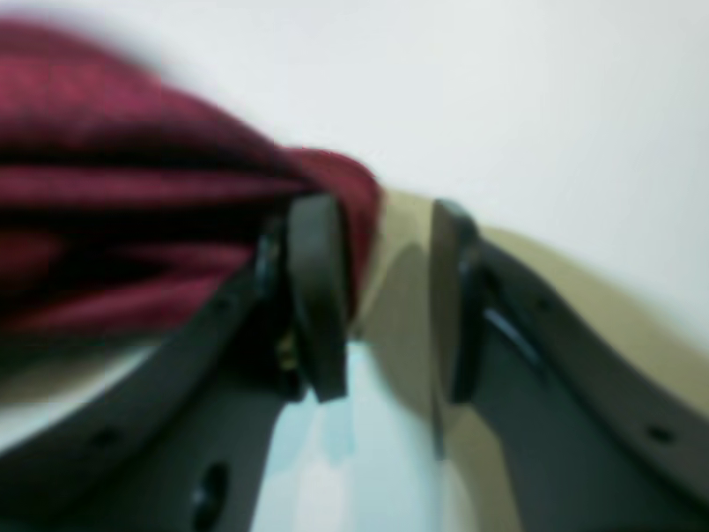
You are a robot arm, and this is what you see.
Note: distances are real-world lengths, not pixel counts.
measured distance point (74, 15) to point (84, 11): 0.3 centimetres
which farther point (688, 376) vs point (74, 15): Point (74, 15)
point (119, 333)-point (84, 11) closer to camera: Point (119, 333)
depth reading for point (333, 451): 11.4 centimetres
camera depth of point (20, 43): 14.1 centimetres
